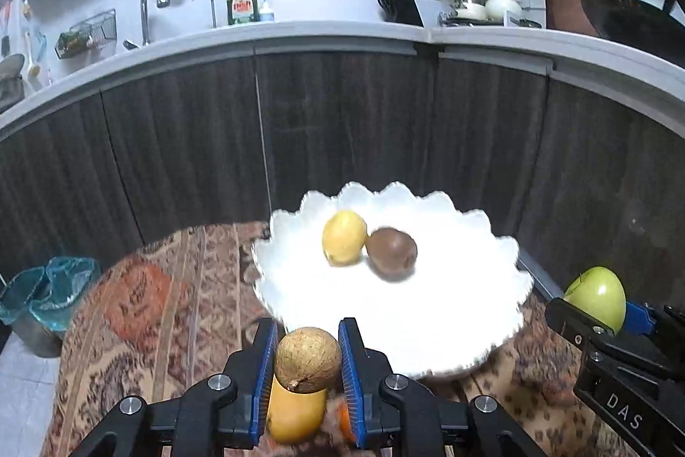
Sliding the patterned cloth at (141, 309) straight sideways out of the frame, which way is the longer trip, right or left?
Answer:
right
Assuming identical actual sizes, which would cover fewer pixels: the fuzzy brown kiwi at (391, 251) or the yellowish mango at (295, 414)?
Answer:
the fuzzy brown kiwi
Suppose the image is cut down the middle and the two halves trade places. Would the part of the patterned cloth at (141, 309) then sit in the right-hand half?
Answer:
yes
